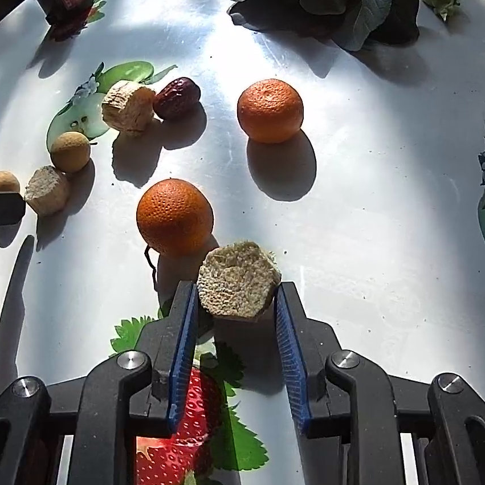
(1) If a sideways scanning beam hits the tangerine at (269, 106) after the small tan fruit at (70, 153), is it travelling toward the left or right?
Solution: Right.
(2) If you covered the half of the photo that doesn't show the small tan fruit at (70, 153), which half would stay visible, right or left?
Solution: Left.
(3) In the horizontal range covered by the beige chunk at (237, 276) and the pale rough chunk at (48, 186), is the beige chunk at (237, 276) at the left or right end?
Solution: Right.
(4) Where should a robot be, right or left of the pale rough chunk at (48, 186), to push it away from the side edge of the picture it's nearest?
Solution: Left.
